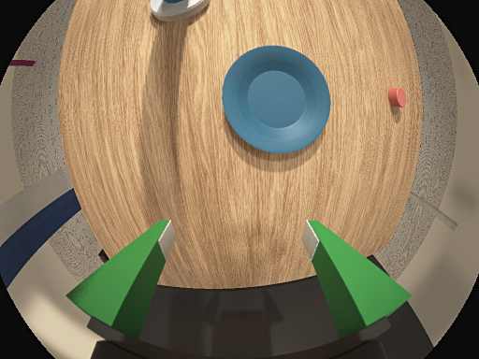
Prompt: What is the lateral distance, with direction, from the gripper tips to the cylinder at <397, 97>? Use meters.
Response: 0.282 meters right.

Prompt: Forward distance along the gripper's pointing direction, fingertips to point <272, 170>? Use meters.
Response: It's 0.139 meters.

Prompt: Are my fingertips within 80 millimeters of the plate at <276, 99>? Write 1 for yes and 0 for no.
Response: 0

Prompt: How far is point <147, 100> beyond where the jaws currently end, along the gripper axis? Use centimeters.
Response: Roughly 13.3 centimeters.

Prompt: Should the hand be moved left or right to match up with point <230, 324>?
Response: Left!

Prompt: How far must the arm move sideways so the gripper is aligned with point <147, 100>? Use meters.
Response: That's 0.127 meters left.

